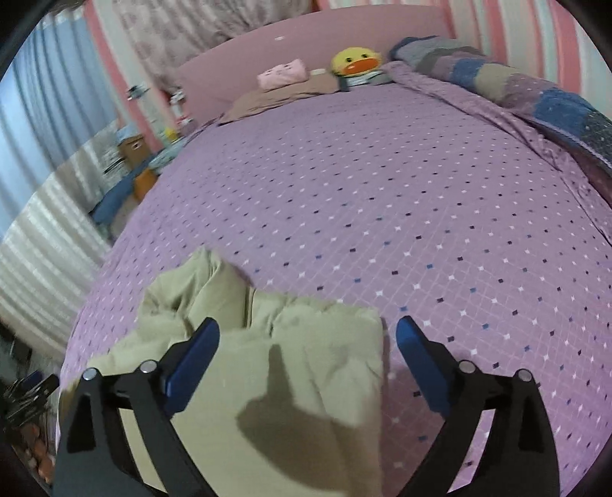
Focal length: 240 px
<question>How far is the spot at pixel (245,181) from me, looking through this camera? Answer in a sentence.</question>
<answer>Along the camera's viewing axis, the spot at pixel (245,181) is 57.4 cm out.</answer>
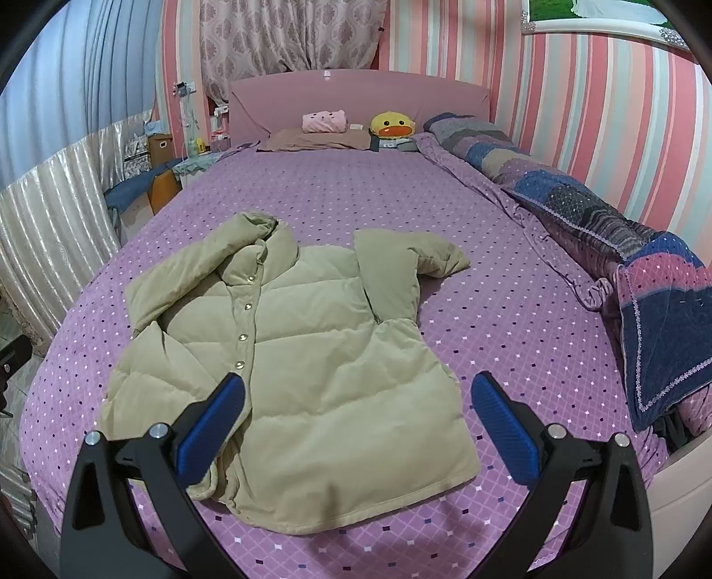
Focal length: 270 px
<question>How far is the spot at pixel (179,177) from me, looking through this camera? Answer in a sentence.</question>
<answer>Along the camera's viewing axis, the spot at pixel (179,177) is 163.4 cm out.</answer>
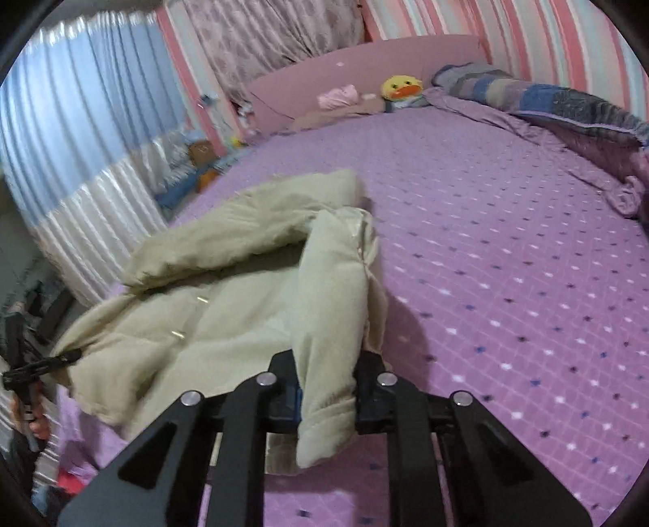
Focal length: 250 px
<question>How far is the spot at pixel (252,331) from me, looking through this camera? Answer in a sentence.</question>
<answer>Along the camera's viewing axis, the spot at pixel (252,331) is 25.7 cm out.</answer>
